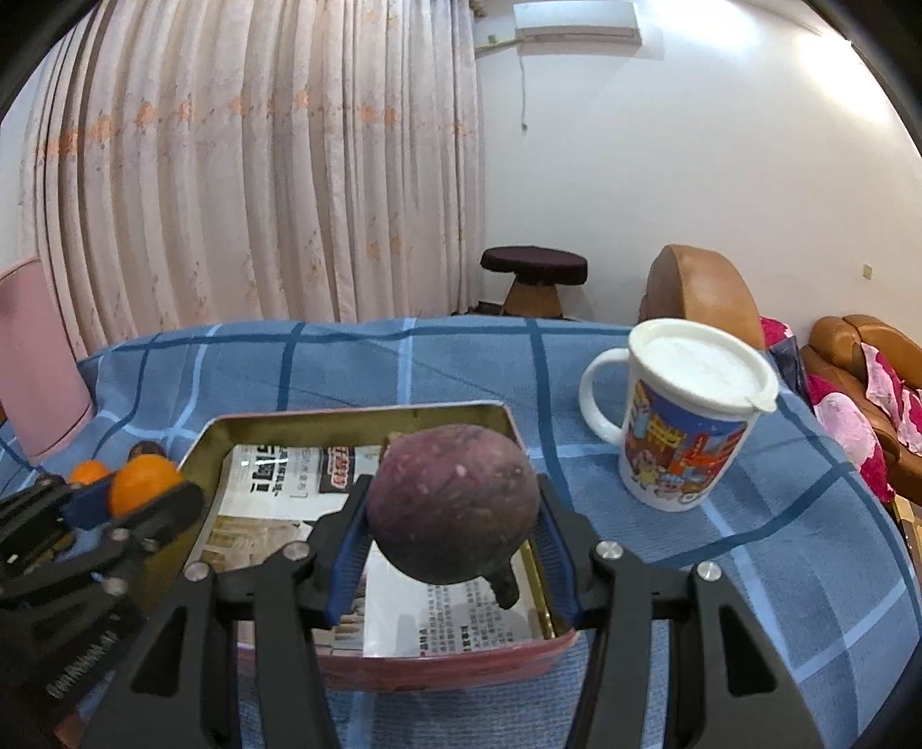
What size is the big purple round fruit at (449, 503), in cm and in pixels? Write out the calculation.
Actual span ≈ 4.6 cm
Opposite edges: (373, 478), (531, 530)
Apparent span = sqrt((531 - 373)^2 + (530 - 478)^2) = 166 px
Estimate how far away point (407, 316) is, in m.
1.947
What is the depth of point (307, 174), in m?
1.063
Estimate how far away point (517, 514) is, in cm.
8.9
